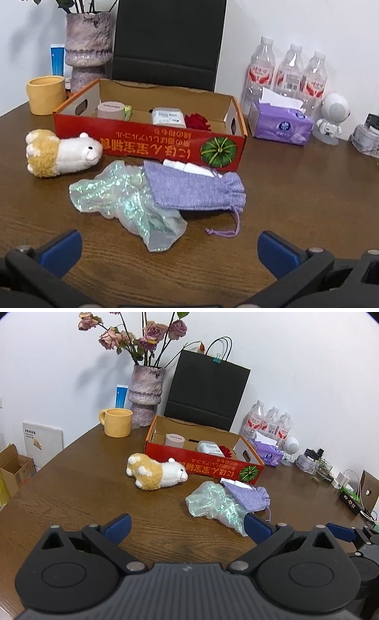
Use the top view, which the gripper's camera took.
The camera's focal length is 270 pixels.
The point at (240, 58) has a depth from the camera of 0.69 metres.
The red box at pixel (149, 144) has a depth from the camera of 0.44 metres.
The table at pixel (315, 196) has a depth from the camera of 0.43 metres.
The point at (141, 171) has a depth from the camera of 0.35 metres.
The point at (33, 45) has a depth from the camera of 0.76 metres.
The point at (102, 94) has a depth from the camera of 0.62 metres.
